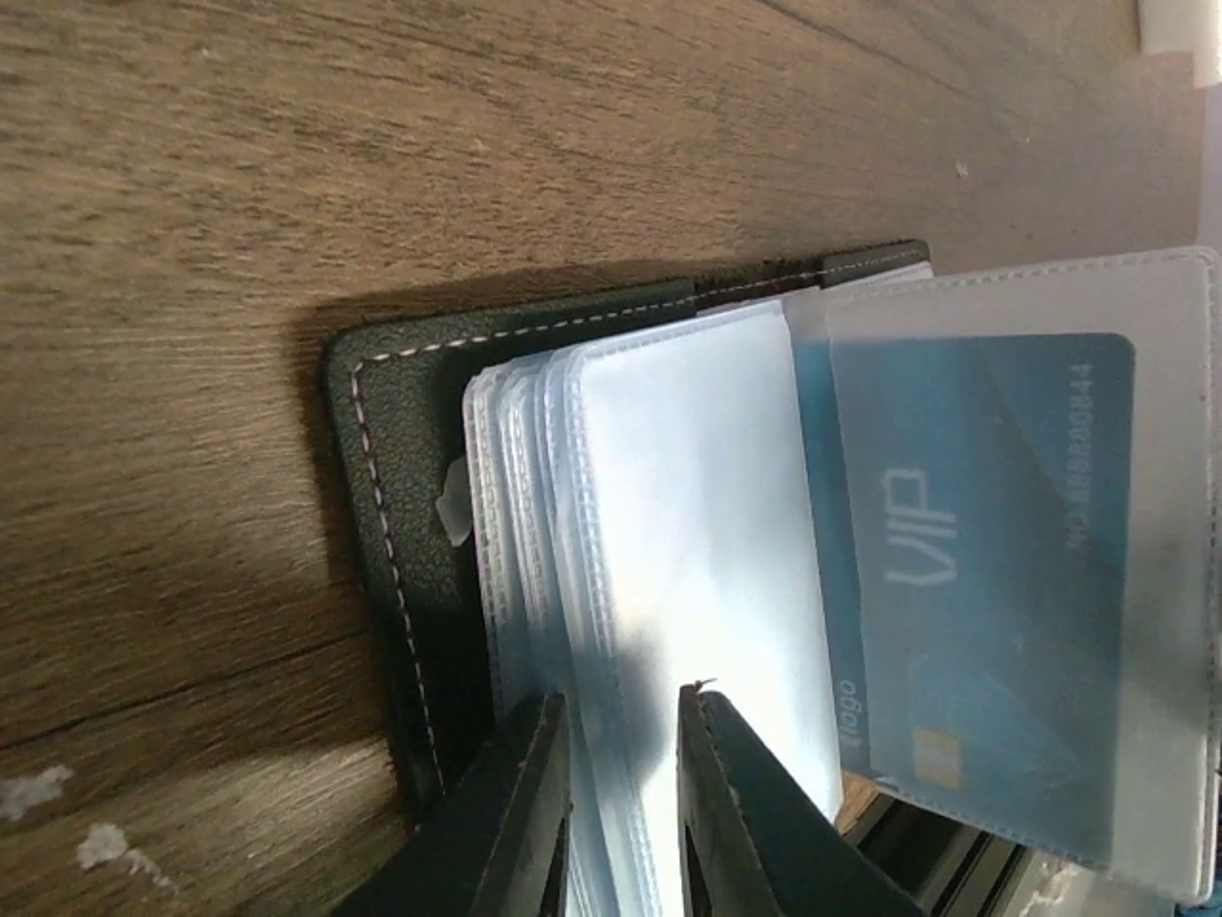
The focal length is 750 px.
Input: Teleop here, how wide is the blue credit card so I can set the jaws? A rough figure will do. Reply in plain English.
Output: I'd put it at 44 mm.
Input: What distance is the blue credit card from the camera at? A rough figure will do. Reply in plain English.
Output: 109 mm, roughly.
